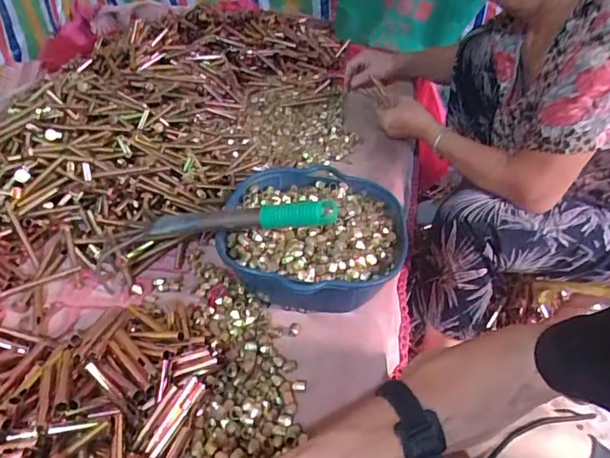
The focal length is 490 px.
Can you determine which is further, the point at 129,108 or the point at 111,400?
the point at 129,108

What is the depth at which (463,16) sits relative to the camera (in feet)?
4.378

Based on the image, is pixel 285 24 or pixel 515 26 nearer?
pixel 515 26

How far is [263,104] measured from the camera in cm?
106.3

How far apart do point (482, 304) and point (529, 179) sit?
0.722 ft

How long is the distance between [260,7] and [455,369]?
1.332 meters

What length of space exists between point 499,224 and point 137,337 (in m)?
0.566

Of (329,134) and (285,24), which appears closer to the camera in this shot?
(329,134)

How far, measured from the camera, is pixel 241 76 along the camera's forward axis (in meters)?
1.135

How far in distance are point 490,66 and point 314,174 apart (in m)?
0.537

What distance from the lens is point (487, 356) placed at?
40.3 centimetres

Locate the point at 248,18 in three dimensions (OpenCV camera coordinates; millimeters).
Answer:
(-148, -550, 1274)

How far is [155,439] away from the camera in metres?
0.457

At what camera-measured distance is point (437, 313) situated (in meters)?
0.837

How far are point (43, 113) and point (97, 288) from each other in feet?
1.013

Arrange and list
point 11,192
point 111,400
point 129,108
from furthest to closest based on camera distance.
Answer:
1. point 129,108
2. point 11,192
3. point 111,400

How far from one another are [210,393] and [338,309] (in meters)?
0.175

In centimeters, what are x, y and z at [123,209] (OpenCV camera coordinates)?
(-27.1, -3.0, 73.2)

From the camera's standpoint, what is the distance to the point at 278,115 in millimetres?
1004

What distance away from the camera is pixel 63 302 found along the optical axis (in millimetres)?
618

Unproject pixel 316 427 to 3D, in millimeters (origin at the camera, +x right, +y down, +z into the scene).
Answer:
(12, 197, 485)

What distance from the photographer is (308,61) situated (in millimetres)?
1220

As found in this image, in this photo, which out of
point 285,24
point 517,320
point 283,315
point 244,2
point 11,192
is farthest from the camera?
point 244,2
